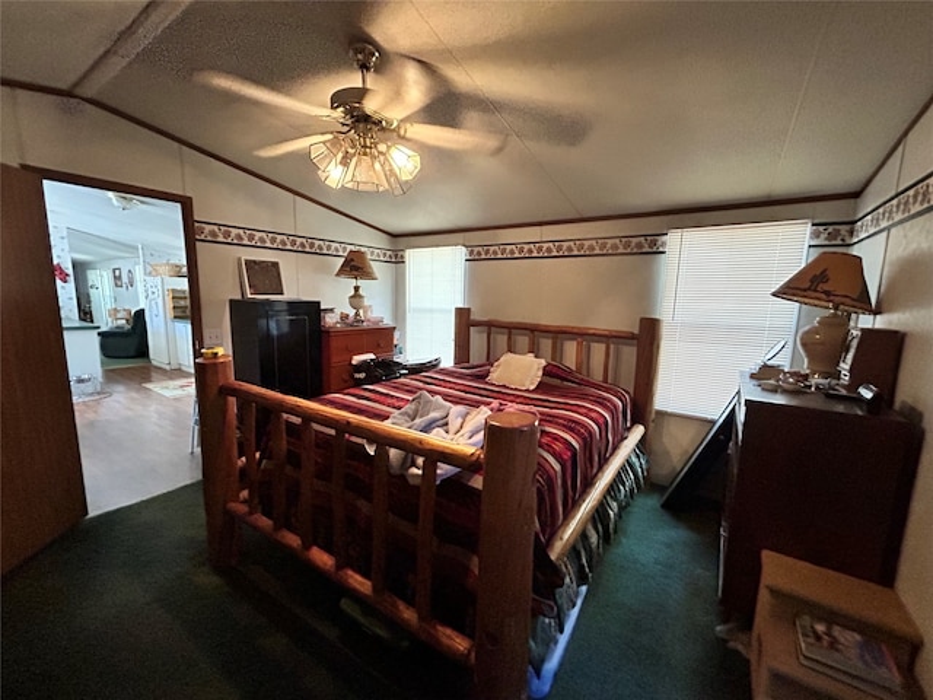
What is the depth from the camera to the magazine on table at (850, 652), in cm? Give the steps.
Edge pixels: (796, 633), (904, 679)
Real size parallel to the image plane: about 32.7 cm
Size in the image = sqrt((904 - 796)^2 + (679 - 633)^2) = 117 px
Focal length: about 380 px
Distance from the camera = focal length * real size / size in the image = 380 * 32.7 / 117 = 106.2 cm
